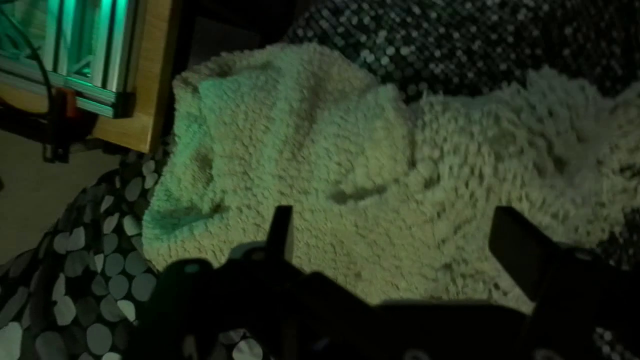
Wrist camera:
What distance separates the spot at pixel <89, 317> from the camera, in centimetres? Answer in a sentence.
The spot at pixel <89, 317> has a depth from the camera of 63.7 cm.

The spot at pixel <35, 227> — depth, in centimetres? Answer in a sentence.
In camera coordinates, the spot at pixel <35, 227> has a depth of 151.4 cm.

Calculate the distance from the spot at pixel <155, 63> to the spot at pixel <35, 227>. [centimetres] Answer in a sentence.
The Euclidean distance from the spot at pixel <155, 63> to the spot at pixel <35, 227> measures 136.9 cm.

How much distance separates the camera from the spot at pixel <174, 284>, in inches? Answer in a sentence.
In camera coordinates, the spot at pixel <174, 284> has a depth of 4.0 in.

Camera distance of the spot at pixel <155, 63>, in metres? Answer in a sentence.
In this image, the depth of the spot at pixel <155, 63> is roughly 0.570 m.

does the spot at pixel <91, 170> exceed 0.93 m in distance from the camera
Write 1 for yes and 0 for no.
1

